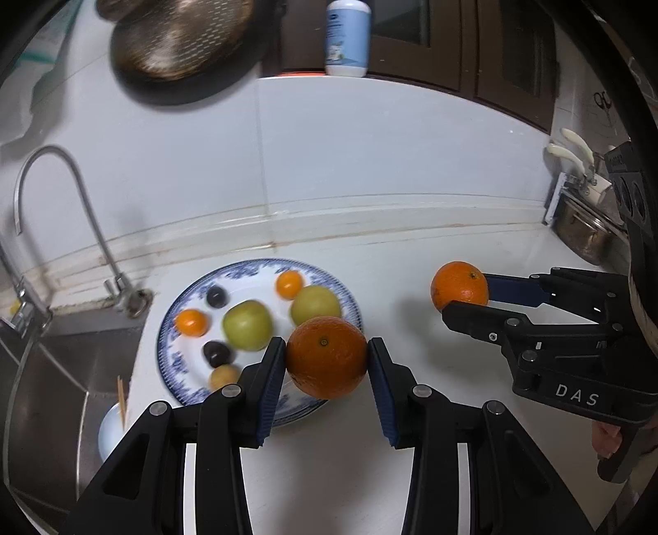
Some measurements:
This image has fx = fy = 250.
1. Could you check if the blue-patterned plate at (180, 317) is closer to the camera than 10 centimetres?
no
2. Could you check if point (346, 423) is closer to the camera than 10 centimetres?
no
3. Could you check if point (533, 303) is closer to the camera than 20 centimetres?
yes
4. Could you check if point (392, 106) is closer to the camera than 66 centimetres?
yes
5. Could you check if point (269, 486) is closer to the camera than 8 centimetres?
no
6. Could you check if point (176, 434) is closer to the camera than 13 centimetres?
yes
